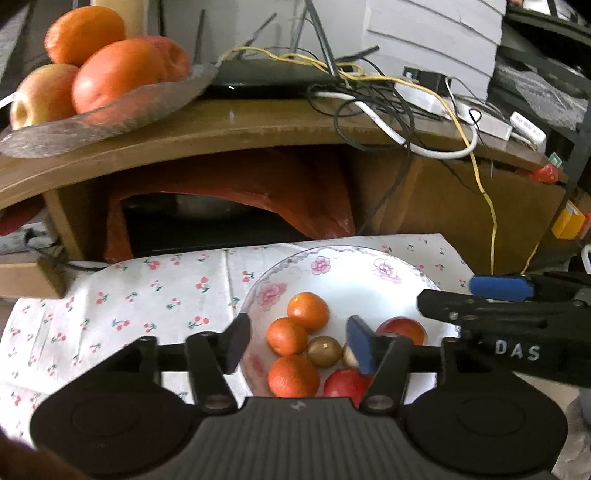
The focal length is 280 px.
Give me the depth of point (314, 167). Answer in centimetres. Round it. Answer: Close to 43cm.
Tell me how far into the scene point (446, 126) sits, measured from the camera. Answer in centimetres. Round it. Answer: Its depth is about 32cm.
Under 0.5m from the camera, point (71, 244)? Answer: yes
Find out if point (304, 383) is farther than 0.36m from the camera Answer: no
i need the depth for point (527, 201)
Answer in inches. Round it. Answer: Its depth is about 14in.
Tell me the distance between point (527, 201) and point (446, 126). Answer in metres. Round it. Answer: I'd say 0.22m.
